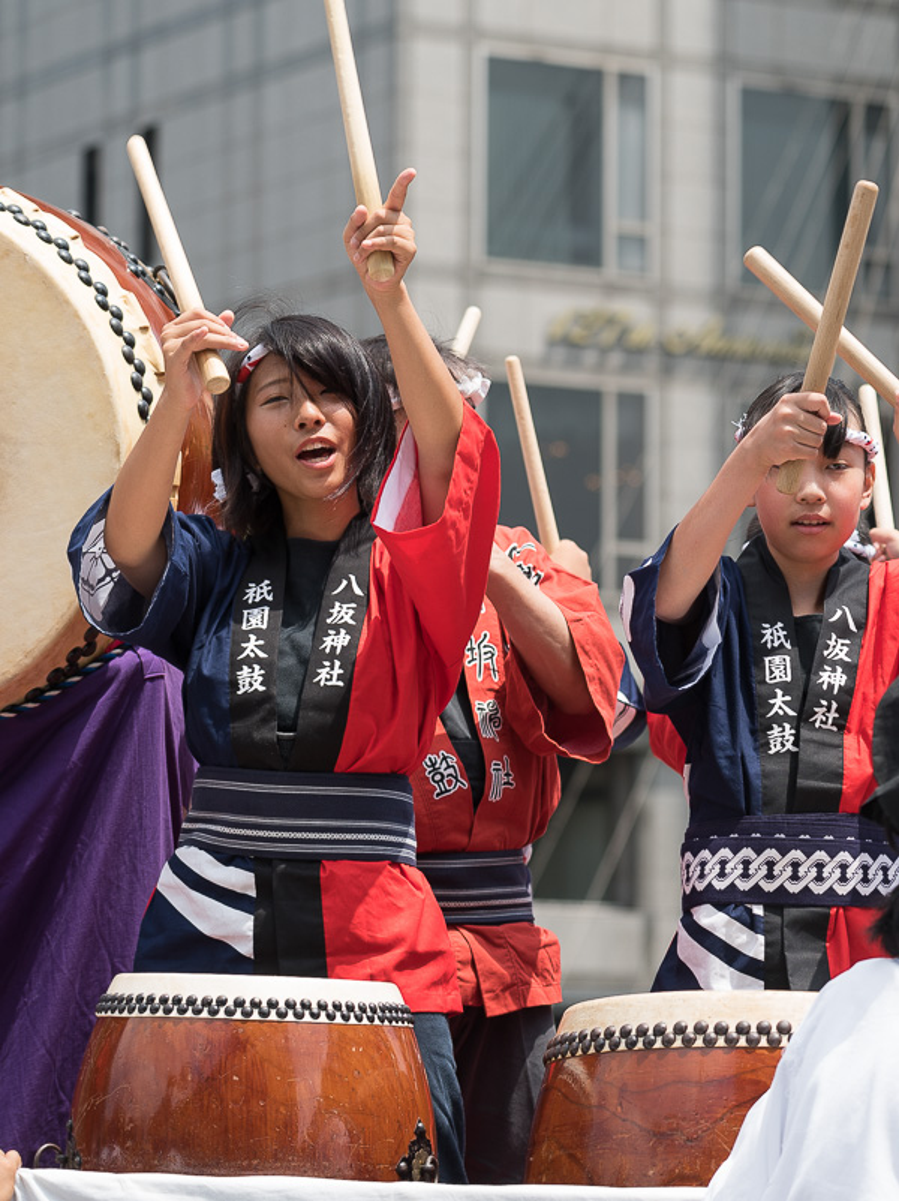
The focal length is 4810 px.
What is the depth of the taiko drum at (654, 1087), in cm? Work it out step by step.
Endpoints: (526, 1180), (815, 994)
Actual size ≈ 39.5 cm
Size in the image = √((815 − 526)² + (1180 − 994)²) = 344 px
Depth = focal length × actual size ÷ size in the image = 4810 × 39.5 ÷ 344 = 552.3 cm
